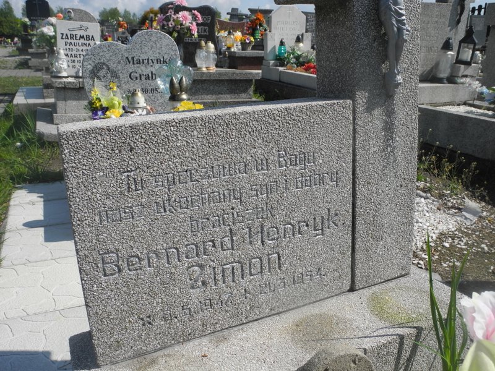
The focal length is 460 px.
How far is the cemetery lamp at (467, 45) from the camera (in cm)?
350.0
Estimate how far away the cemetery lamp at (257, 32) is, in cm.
720.0
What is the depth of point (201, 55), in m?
4.721
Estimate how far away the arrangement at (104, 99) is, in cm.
242.0
